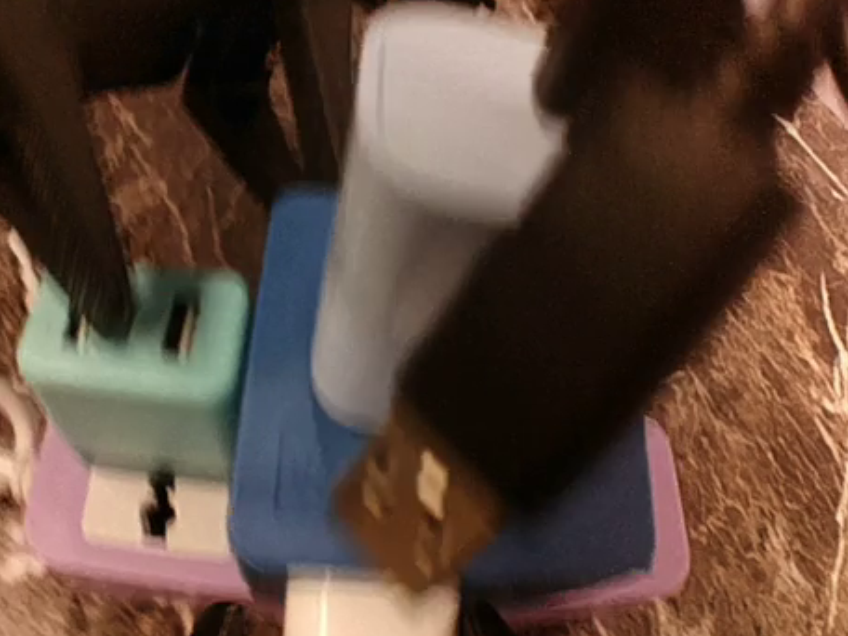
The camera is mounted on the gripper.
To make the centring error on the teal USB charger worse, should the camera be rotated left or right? right
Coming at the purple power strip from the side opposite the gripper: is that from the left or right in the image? left
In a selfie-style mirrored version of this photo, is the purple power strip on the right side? yes
